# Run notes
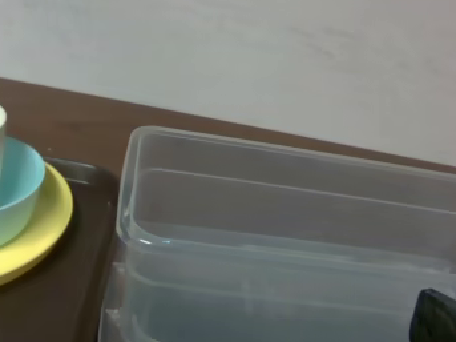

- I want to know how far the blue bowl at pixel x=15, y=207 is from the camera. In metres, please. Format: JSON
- {"result_m": 0.284}
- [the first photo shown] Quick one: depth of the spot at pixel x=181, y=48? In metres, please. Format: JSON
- {"result_m": 0.566}
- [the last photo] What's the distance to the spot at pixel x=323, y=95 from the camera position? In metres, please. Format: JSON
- {"result_m": 0.607}
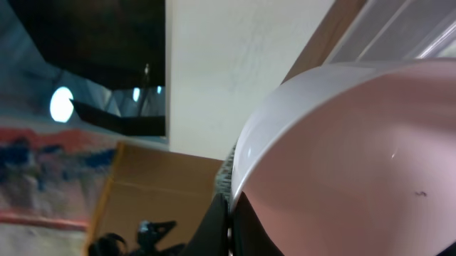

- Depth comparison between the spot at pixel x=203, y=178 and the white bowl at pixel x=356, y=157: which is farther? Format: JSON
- {"result": "spot at pixel x=203, y=178"}
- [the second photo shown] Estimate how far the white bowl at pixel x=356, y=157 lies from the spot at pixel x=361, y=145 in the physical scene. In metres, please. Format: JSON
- {"result_m": 0.008}
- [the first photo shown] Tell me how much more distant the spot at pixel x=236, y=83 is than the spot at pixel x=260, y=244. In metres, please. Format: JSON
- {"result_m": 0.210}
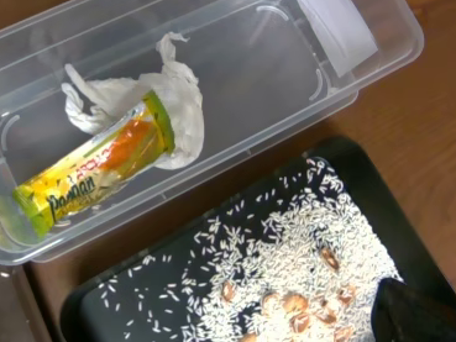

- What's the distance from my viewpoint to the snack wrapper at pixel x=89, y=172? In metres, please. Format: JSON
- {"result_m": 0.296}
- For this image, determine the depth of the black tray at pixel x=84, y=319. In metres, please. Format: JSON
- {"result_m": 0.303}
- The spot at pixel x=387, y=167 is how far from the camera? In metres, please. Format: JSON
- {"result_m": 0.393}
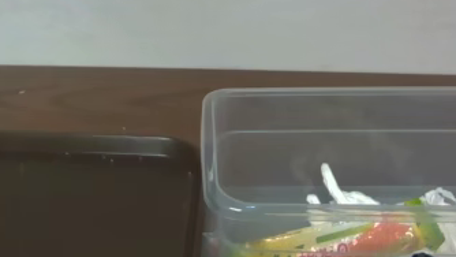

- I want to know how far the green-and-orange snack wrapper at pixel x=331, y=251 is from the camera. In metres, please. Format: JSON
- {"result_m": 0.289}
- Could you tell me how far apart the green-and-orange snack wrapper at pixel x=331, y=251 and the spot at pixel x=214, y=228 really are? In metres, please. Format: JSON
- {"result_m": 0.088}
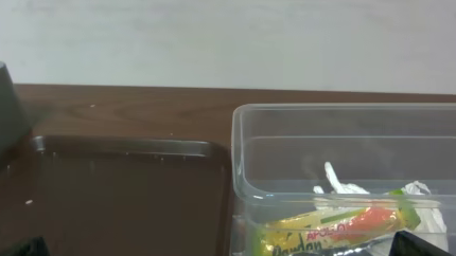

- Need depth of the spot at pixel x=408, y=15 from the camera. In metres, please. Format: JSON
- {"result_m": 0.551}
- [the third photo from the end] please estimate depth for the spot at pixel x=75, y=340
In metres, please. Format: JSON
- {"result_m": 0.296}
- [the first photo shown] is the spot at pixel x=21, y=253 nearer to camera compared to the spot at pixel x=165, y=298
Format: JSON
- {"result": false}
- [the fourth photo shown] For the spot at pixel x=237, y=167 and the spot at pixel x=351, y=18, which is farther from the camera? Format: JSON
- {"result": "spot at pixel x=351, y=18"}
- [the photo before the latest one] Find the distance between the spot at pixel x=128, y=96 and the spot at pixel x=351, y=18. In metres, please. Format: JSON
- {"result_m": 0.303}
